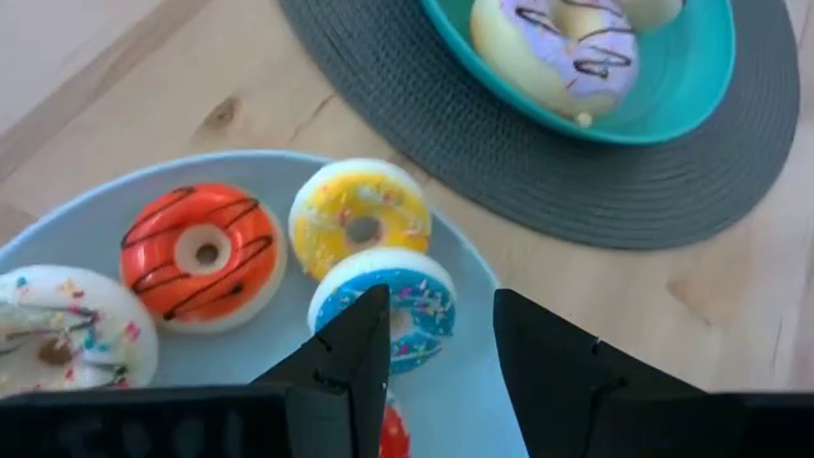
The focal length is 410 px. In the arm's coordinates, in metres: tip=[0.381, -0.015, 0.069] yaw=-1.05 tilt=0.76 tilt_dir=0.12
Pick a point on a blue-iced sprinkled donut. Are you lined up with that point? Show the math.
Blue-iced sprinkled donut: at (403, 303)
Going straight down, the gripper lands at: (422, 314)
Gap right in the picture ≈ -0.007 m
Gap up in the picture ≈ 0.003 m
Picture right, in the arm's axes = (cos(yaw), sin(yaw)) = (cos(-1.05), sin(-1.05)) = (0.498, -0.867)
Picture up, in the arm's axes = (-sin(yaw), cos(yaw)) = (0.867, 0.498)
Move = gap right × picture right + gap up × picture up = -0.007 × (0.498, -0.867) + 0.003 × (0.867, 0.498) = (-0.001, 0.008) m
Goal = tip + move = (0.381, -0.015) + (-0.001, 0.008) = (0.380, -0.007) m
Length of the move = √((-0.001)² + 0.008²) = 0.008 m
Lined up (within 0.02 m)? 0.008 < 0.02, so yes
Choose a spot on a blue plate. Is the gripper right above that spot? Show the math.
Blue plate: at (76, 222)
Going straight down, the gripper lands at: (422, 314)
Gap right in the picture ≈ -0.104 m
Gap up in the picture ≈ 0.027 m
Picture right, in the arm's axes = (cos(yaw), sin(yaw)) = (cos(-1.05), sin(-1.05)) = (0.498, -0.867)
Picture up, in the arm's axes = (-sin(yaw), cos(yaw)) = (0.867, 0.498)
Move = gap right × picture right + gap up × picture up = -0.104 × (0.498, -0.867) + 0.027 × (0.867, 0.498) = (-0.028, 0.104) m
Goal = tip + move = (0.381, -0.015) + (-0.028, 0.104) = (0.353, 0.089) m
Length of the move = √((-0.028)² + 0.104²) = 0.108 m
Lined up (within 0.02 m)? 0.108 ≥ 0.02, so no
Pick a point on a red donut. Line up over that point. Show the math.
Red donut: at (392, 434)
Going straight down, the gripper lands at: (422, 314)
Gap right in the picture ≈ -0.004 m
Gap up in the picture ≈ -0.036 m
Picture right, in the arm's axes = (cos(yaw), sin(yaw)) = (cos(-1.05), sin(-1.05)) = (0.498, -0.867)
Picture up, in the arm's axes = (-sin(yaw), cos(yaw)) = (0.867, 0.498)
Move = gap right × picture right + gap up × picture up = -0.004 × (0.498, -0.867) + (-0.036) × (0.867, 0.498) = (-0.033, -0.014) m
Goal = tip + move = (0.381, -0.015) + (-0.033, -0.014) = (0.348, -0.029) m
Length of the move = √((-0.033)² + (-0.014)²) = 0.036 m
Lined up already (within 0.02 m)? 0.036 ≥ 0.02, so no
